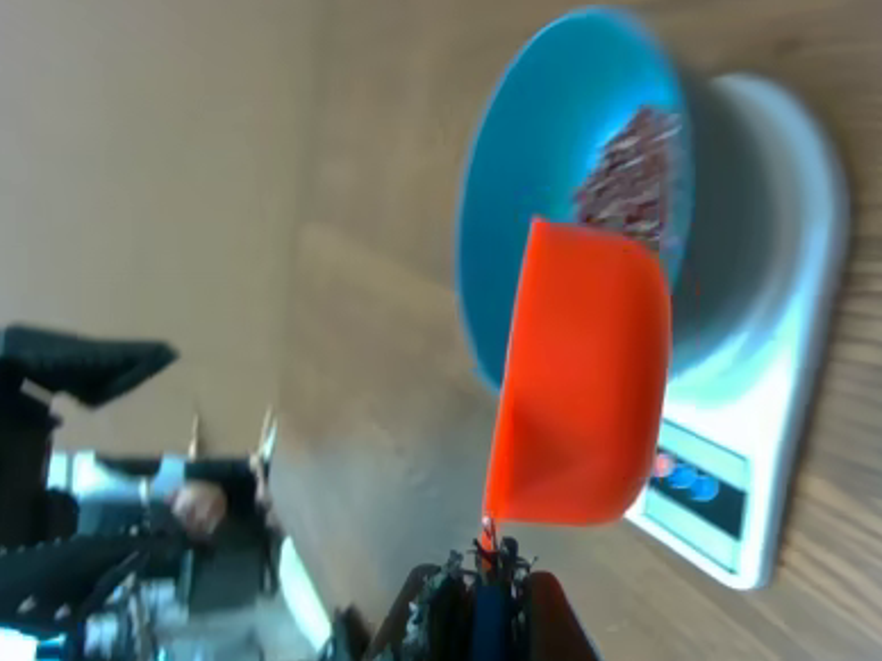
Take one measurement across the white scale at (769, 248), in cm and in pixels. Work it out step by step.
Actual span ≈ 21.4 cm
Edge pixels: (705, 571), (783, 89)
Span in the image = sqrt((783 - 705)^2 + (571 - 89)^2) = 488 px
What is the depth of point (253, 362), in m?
1.04
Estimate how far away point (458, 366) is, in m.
0.59
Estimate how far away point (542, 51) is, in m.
0.33
